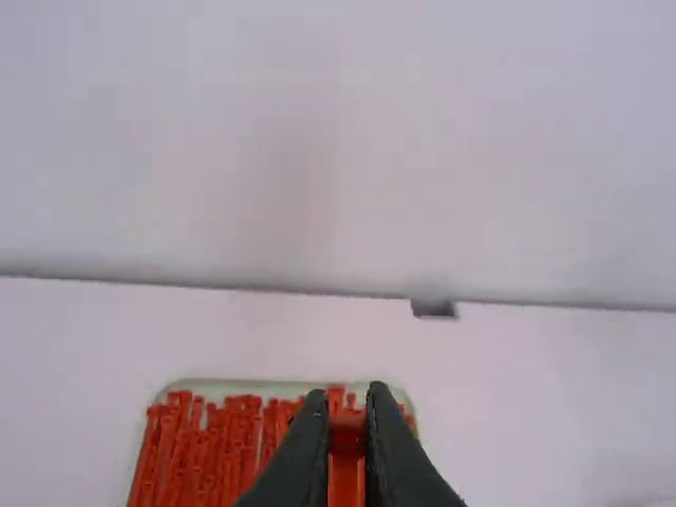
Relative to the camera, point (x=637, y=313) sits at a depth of 0.624 m.
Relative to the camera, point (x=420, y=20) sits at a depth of 0.328 m.
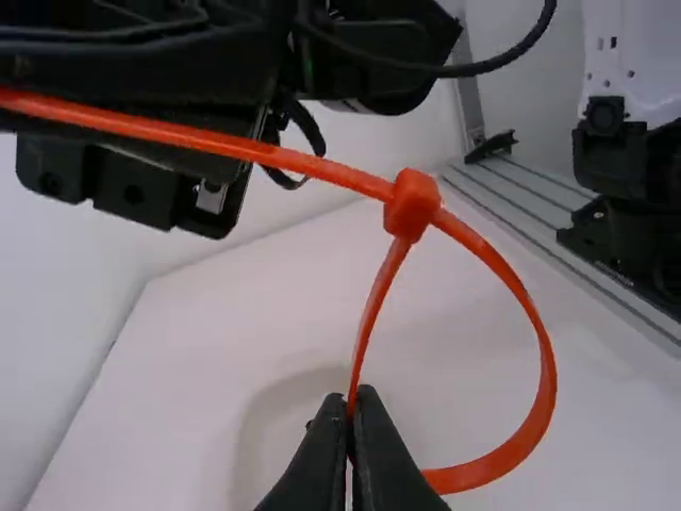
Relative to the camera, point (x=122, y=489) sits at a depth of 0.428 m.
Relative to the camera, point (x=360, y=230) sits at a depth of 0.787 m.
